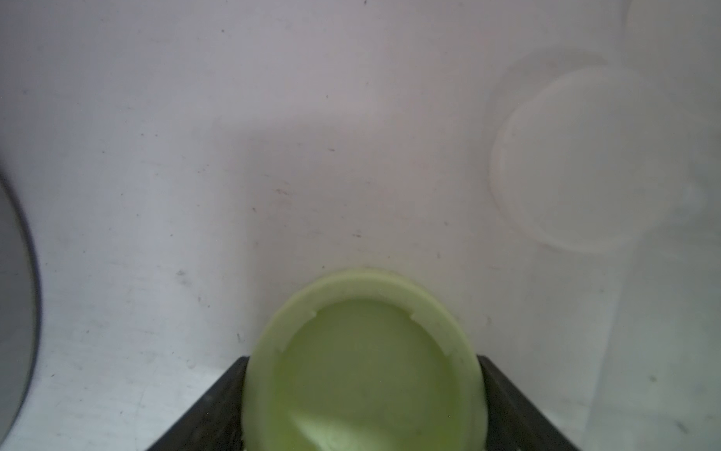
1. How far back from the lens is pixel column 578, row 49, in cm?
9 cm
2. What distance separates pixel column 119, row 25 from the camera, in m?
0.10 m
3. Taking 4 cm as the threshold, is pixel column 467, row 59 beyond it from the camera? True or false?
True
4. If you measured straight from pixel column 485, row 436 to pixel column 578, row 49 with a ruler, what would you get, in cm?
13 cm
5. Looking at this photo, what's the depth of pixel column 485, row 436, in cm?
8 cm
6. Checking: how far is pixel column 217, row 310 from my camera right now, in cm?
11 cm
